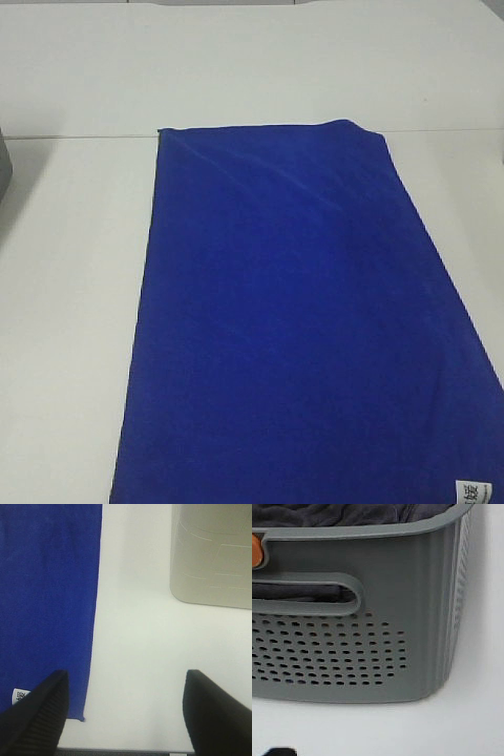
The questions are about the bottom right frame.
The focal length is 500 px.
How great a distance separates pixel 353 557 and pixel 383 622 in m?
0.066

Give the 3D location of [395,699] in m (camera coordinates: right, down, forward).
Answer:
(0.014, 0.058, 0.420)

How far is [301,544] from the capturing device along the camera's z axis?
0.291 m

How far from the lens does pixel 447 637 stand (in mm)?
384

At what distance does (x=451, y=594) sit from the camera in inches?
13.81

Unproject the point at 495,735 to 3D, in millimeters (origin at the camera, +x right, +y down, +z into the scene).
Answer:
(95, 86, 400)

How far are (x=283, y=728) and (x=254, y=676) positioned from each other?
5.0 cm

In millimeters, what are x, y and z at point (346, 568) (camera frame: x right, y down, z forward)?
(-18, -36, 303)

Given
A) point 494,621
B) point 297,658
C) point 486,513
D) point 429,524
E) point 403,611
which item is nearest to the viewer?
point 429,524

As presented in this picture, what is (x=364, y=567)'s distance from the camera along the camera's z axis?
302mm

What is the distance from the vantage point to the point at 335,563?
0.987 ft

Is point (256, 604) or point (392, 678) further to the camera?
point (392, 678)

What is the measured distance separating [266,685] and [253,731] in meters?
0.040

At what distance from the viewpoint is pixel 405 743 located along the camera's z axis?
403mm

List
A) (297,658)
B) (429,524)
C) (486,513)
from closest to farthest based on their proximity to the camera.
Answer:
1. (429,524)
2. (297,658)
3. (486,513)

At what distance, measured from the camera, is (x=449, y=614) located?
367mm

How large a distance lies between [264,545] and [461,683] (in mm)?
223

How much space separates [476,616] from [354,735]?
0.569 ft

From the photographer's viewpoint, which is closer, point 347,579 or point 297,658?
point 347,579

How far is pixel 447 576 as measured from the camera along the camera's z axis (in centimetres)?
32.7

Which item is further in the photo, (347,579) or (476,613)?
(476,613)

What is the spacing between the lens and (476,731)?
0.405 meters

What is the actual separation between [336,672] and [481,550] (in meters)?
0.256
